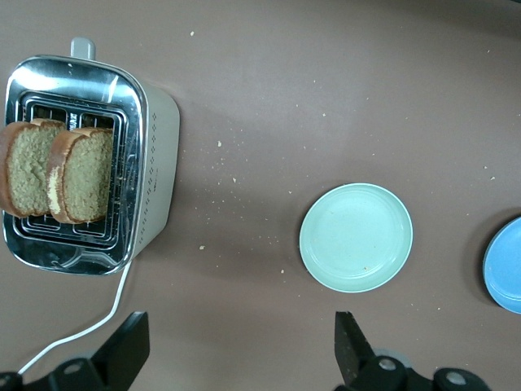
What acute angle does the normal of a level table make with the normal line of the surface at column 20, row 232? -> 4°
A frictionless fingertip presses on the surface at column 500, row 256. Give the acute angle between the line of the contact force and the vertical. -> 7°
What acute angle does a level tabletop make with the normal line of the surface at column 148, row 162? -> 2°
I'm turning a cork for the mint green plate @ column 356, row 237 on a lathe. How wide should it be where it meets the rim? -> 0.19 m
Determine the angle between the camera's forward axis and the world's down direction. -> 10°
